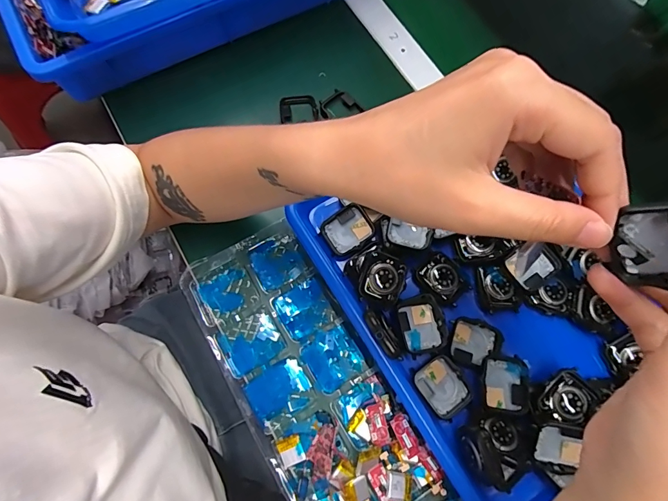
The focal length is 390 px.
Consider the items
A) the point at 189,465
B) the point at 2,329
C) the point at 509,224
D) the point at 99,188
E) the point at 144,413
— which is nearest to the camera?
the point at 509,224

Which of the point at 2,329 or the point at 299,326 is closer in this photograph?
the point at 2,329

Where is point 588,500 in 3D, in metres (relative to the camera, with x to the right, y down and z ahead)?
(0.109, 0.107, 0.166)

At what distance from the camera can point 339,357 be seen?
32.9cm

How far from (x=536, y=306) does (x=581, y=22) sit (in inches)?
66.15

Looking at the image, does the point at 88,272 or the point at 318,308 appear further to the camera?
the point at 318,308

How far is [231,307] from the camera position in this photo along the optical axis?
0.343 metres

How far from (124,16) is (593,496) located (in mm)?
455

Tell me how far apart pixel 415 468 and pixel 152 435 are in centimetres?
19.9

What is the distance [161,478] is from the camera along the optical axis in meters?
0.275

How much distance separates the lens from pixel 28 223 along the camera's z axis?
0.716ft

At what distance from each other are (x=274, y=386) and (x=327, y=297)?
0.086 metres

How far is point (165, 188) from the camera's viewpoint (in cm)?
27.8

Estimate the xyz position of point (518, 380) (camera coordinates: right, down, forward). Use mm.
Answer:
(147, 104, 308)

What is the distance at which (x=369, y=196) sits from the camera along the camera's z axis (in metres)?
0.160

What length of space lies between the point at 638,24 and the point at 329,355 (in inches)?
34.41

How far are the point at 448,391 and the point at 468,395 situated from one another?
15mm

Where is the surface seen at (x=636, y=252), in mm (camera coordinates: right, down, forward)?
(119, 1, 152)

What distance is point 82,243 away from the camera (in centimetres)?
24.5

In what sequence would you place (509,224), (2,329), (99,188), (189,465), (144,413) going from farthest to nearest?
(189,465)
(144,413)
(99,188)
(2,329)
(509,224)

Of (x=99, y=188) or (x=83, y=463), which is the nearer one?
(x=83, y=463)

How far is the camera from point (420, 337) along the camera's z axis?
0.315m

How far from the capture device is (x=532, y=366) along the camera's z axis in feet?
1.043
